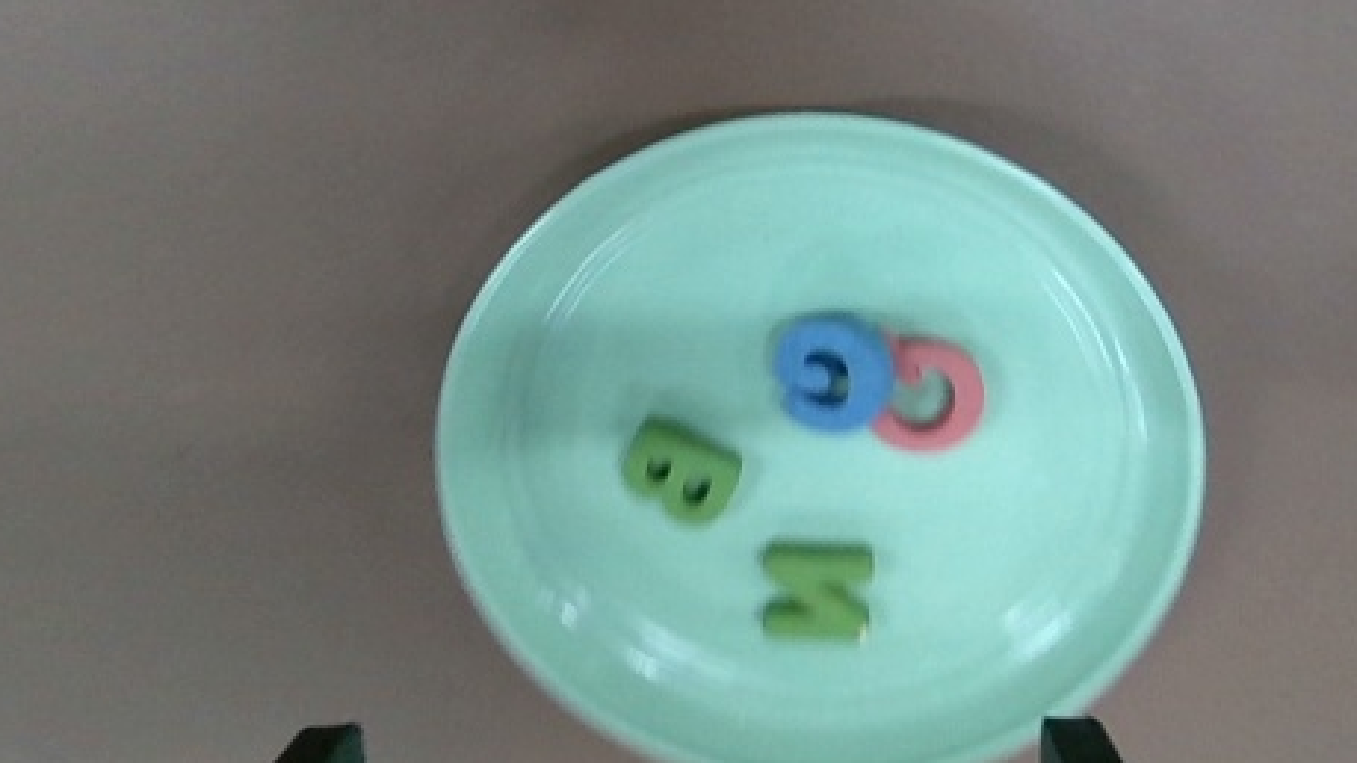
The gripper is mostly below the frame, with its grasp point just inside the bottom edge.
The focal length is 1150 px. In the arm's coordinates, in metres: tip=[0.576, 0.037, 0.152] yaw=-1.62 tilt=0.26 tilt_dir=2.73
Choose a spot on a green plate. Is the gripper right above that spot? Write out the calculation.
Green plate: at (1030, 542)
Going straight down, the gripper lands at: (783, 354)
Offset right in the image ≈ 0.069 m
Offset up in the image ≈ -0.059 m
Image right, in the arm's axes = (cos(yaw), sin(yaw)) = (cos(-1.62), sin(-1.62)) = (-0.049, -0.999)
Image up, in the arm's axes = (-sin(yaw), cos(yaw)) = (0.999, -0.049)
Move = offset right · image right + offset up · image up = 0.069 · (-0.049, -0.999) + (-0.059) · (0.999, -0.049) = (-0.062, -0.066) m
New position = tip + move = (0.576, 0.037) + (-0.062, -0.066) = (0.514, -0.029) m
Distance to move = √((-0.062)² + (-0.066)²) = 0.091 m
Lined up (within 0.02 m)? 0.091 ≥ 0.02, so no
